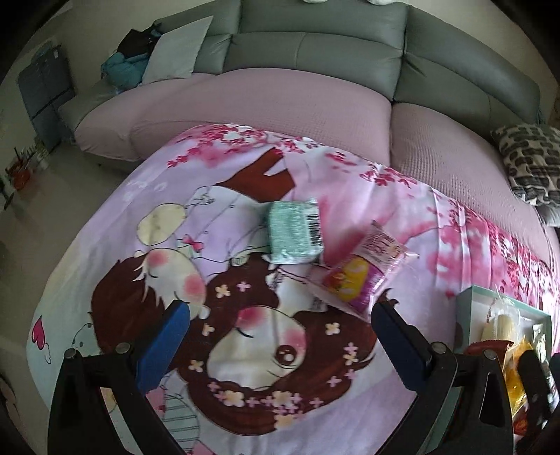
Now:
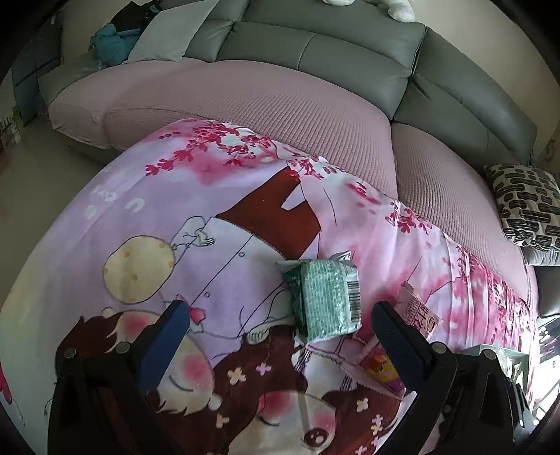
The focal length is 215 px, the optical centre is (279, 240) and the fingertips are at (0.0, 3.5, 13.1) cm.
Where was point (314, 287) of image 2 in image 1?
[277, 218]
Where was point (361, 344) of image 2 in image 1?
[326, 269]
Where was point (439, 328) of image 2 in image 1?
[421, 267]
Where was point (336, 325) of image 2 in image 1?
[297, 246]
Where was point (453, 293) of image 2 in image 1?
[441, 238]
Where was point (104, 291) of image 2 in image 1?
[136, 240]
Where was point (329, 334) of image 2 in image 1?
[291, 254]
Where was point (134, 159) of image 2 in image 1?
[159, 159]
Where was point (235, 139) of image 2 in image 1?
[235, 134]
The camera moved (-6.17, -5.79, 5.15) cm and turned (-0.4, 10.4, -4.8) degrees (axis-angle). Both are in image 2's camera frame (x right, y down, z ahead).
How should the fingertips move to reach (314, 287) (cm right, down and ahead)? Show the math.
Same point in image 1: (277, 218)
Lens distortion: small
With the camera's turn undone = (277, 218) rotated by (0.4, -10.4, 4.8) degrees = (239, 214)
Parallax in x = 239 - 314 = -75 px
Pixels from centre = 239 - 279 = -40 px
Depth = (focal length * move right - pixels from centre * move ahead) / parallax = (215 * (-6.17) - (-40) * 5.15) / (-75) = (-1326.55 - (-206)) / (-75) = -1120.55 / (-75) = 14.9 cm
Right of the camera = (x - centre x) * depth / focal length = (314 - 279) * 14.9 / 215 = 2.4 cm
Down from the camera = (y - centre y) * depth / focal length = (287 - 240) * 14.9 / 215 = 3.3 cm
From the fingertips = (right, down, depth) - fingertips = (2.4, 3.3, 14.9) - (0.0, 3.5, 13.1) = (2.4, -0.2, 1.8) cm
If I closed now, would that point be between the fingertips? no
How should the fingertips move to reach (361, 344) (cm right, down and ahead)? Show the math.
Same point in image 1: (326, 269)
Lens distortion: too large to triangulate
Depth ≈ 16.2 cm
Right of the camera ≈ 7.2 cm
Down from the camera ≈ 9.1 cm
From the fingertips = (right, down, depth) - fingertips = (7.2, 9.1, 16.2) - (0.0, 3.5, 13.1) = (7.2, 5.6, 3.1) cm
If I closed now, would that point be between the fingertips? no
